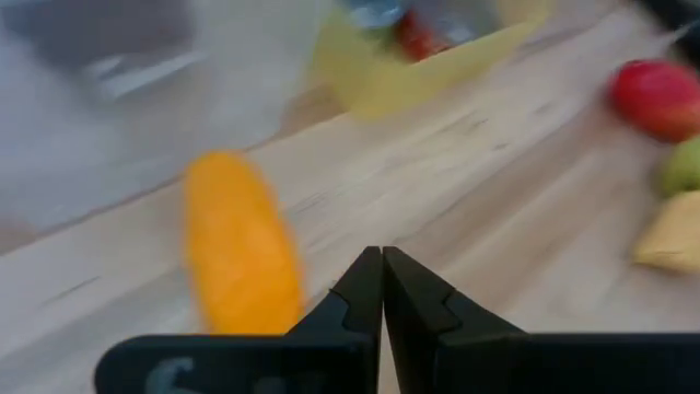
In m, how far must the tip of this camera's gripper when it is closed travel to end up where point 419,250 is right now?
0.14

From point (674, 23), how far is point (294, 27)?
56.1 cm

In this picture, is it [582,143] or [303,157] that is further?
[582,143]

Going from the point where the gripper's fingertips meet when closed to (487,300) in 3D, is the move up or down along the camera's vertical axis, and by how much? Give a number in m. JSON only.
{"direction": "down", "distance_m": 0.049}

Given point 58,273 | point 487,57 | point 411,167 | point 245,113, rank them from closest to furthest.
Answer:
point 58,273 → point 245,113 → point 411,167 → point 487,57

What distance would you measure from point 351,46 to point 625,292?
0.947ft

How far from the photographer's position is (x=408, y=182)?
26.1 cm

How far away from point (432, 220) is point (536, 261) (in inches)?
3.54

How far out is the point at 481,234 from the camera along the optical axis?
262mm

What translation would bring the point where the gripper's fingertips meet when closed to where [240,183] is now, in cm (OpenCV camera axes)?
(-6.6, -2.8, 6.7)

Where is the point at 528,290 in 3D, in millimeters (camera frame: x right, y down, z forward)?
(128, 65, 254)

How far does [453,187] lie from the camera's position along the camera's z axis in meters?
0.27

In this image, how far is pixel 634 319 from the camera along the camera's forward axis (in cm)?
27.5

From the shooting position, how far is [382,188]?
25.1 centimetres

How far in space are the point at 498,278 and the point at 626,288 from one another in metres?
0.13

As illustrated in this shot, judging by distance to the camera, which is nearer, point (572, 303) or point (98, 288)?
point (98, 288)

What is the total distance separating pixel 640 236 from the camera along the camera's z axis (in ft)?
1.04

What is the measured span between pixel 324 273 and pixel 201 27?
0.20 metres

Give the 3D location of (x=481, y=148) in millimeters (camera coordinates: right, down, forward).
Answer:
(110, -44, 299)

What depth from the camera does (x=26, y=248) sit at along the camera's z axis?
0.17 metres

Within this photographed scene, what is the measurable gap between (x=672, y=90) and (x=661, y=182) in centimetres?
9.2

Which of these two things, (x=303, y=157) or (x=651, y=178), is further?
(x=651, y=178)

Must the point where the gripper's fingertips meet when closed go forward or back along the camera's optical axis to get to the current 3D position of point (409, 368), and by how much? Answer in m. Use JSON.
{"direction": "back", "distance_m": 0.034}

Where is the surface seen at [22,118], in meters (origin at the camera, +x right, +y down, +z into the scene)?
(-0.183, -0.045, 0.194)

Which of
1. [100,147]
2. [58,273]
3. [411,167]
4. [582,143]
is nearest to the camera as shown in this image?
[58,273]

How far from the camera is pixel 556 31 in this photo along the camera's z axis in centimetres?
42.1

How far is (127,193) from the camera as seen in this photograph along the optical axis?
195 millimetres
